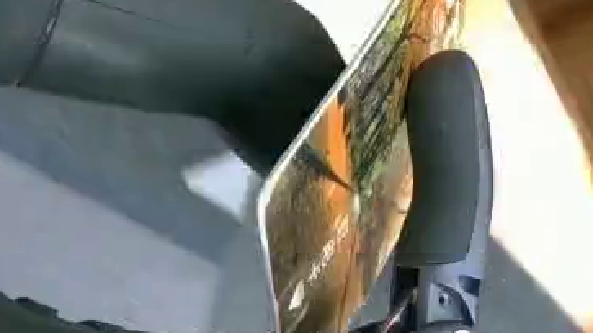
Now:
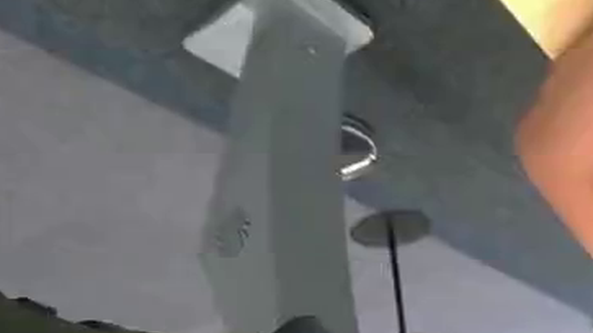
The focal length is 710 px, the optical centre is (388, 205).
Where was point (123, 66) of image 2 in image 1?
[120, 194]
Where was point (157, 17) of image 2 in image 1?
[157, 152]
